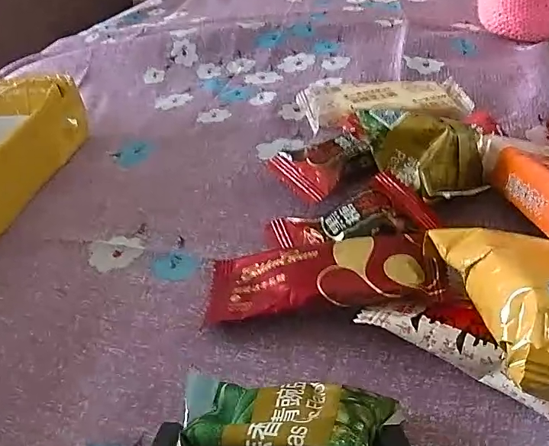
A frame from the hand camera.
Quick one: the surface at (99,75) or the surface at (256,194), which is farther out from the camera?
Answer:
surface at (99,75)
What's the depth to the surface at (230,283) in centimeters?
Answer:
14.3
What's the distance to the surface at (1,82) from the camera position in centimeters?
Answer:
25.5
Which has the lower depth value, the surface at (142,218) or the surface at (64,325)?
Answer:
surface at (64,325)
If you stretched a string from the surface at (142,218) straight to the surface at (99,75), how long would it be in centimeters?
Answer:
18.1
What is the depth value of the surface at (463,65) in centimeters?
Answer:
25.5
